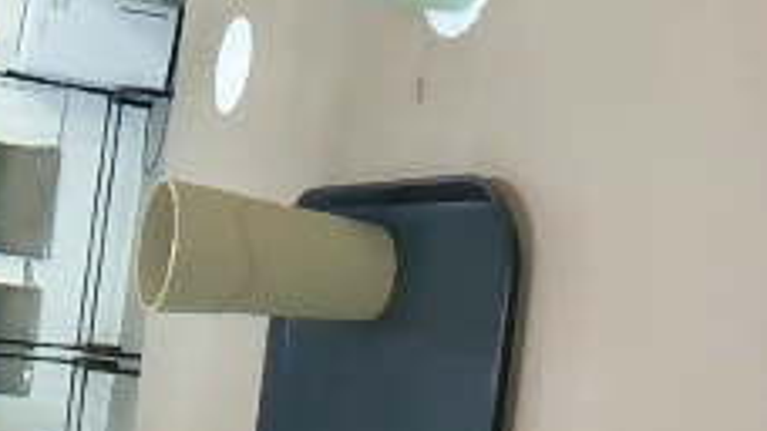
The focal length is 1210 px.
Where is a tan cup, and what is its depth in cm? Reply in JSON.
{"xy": [216, 254], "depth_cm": 74.2}
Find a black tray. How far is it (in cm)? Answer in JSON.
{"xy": [381, 415], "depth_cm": 78.9}
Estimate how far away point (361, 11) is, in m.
0.907
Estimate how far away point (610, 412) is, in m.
0.569
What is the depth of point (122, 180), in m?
4.750
